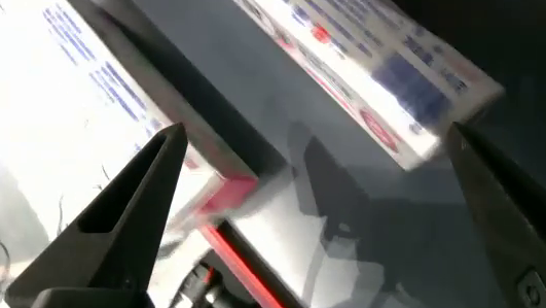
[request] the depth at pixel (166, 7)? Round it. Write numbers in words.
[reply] twenty-five centimetres
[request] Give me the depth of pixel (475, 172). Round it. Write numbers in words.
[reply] ten centimetres
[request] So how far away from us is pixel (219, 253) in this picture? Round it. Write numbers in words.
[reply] twenty-two centimetres
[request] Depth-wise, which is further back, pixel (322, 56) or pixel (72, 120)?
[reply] pixel (72, 120)
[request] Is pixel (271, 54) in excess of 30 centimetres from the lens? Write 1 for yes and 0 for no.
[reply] 0
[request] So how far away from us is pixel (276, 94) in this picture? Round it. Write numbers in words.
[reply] twenty-two centimetres
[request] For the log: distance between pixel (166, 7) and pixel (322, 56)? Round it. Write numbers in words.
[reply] sixteen centimetres
